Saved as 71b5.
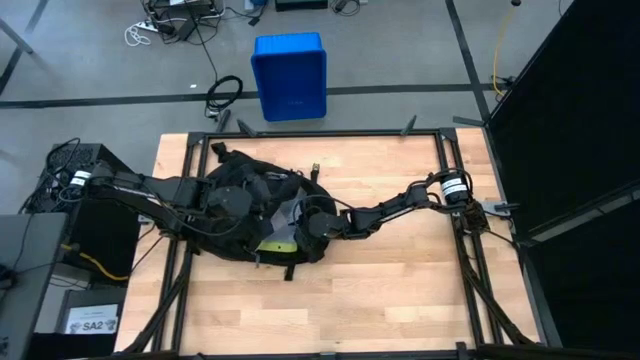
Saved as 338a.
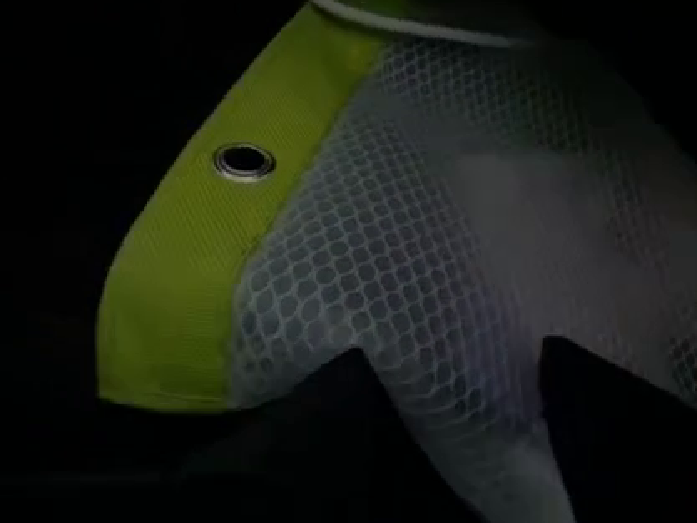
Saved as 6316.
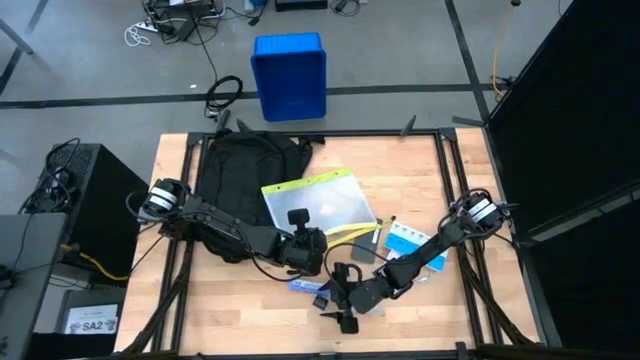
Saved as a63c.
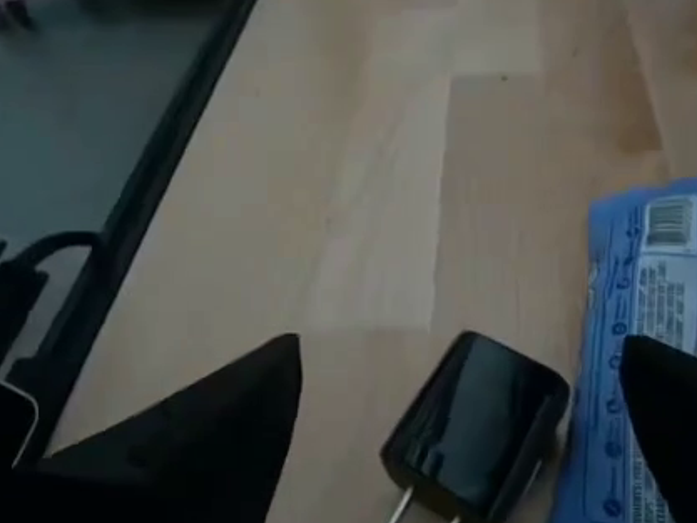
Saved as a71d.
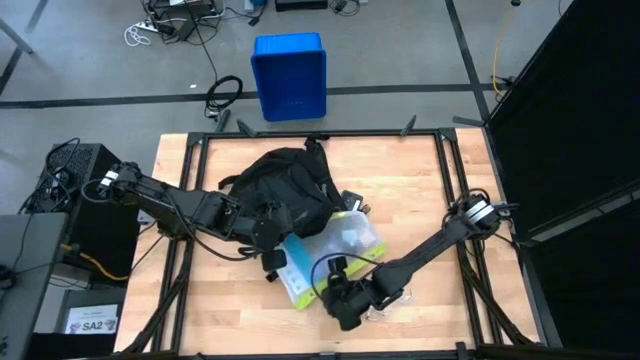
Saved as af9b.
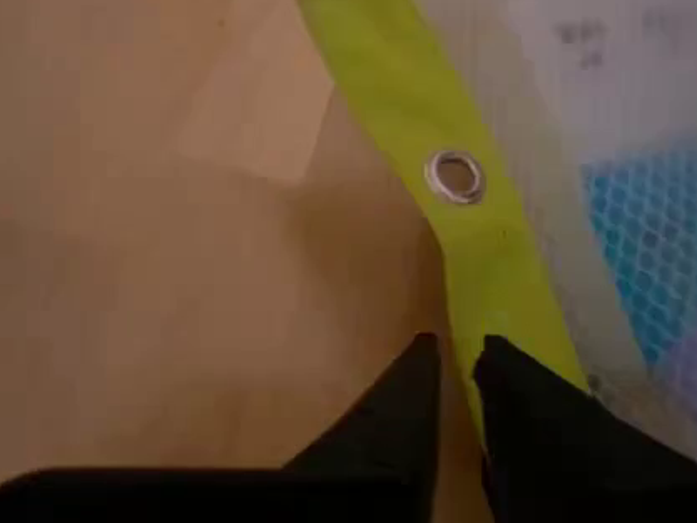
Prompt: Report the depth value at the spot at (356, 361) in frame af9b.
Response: Around 7.1 inches.

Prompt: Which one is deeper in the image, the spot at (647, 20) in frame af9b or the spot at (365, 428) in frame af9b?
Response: The spot at (647, 20) in frame af9b, by depth.

